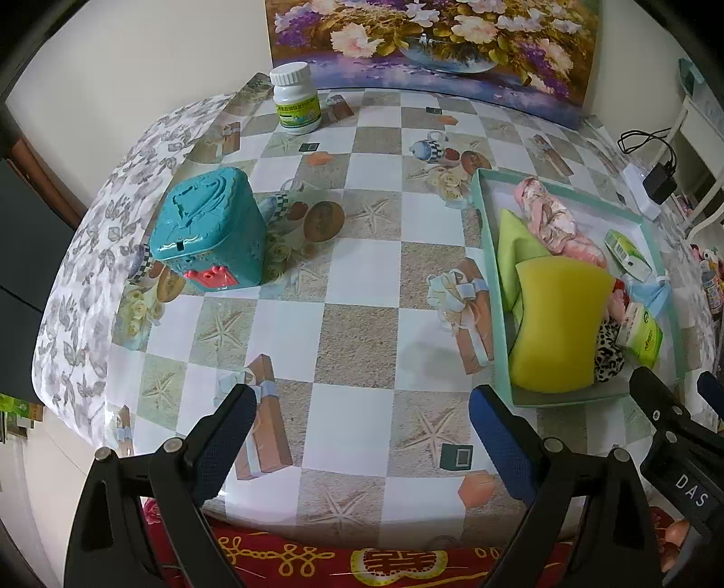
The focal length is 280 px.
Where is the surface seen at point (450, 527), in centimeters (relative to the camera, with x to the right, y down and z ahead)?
(6.7, 16.3, 15.3)

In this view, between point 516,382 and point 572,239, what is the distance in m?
0.139

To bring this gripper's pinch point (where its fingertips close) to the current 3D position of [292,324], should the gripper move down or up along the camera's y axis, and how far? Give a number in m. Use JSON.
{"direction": "up", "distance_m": 0.023}

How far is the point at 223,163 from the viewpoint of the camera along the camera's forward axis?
0.317m

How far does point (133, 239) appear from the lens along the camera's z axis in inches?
11.14

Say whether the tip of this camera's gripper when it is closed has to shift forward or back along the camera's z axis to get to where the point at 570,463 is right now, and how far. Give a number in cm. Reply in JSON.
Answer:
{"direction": "back", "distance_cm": 7.7}

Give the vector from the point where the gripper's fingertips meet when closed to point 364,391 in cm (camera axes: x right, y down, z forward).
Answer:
(0.3, 2.6, 7.3)

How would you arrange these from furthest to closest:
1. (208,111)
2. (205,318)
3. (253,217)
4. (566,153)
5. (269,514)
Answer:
(208,111), (566,153), (205,318), (253,217), (269,514)

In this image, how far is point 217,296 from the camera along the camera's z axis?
242 mm

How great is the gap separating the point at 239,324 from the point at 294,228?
0.110m

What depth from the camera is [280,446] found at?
0.188m

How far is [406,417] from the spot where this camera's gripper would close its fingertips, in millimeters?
84

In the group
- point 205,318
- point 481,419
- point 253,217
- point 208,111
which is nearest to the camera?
point 481,419

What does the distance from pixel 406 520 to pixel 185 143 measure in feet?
2.013

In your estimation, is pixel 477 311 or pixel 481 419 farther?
pixel 477 311

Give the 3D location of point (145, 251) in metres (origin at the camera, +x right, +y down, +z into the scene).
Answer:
(-0.258, -0.071, 0.255)

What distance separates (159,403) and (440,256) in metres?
0.304

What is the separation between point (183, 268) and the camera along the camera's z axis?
189 millimetres

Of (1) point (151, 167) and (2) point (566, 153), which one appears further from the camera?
(1) point (151, 167)

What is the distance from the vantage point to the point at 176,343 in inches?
8.90

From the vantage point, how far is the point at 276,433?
0.631 feet

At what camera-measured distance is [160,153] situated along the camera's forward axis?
1.194ft

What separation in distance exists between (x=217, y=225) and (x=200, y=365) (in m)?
0.130

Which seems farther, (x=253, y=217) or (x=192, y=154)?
(x=192, y=154)

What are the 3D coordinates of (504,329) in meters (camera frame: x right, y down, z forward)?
(0.104, 0.014, 0.181)

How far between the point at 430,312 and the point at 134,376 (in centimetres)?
30.3

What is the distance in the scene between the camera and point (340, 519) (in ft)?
0.532
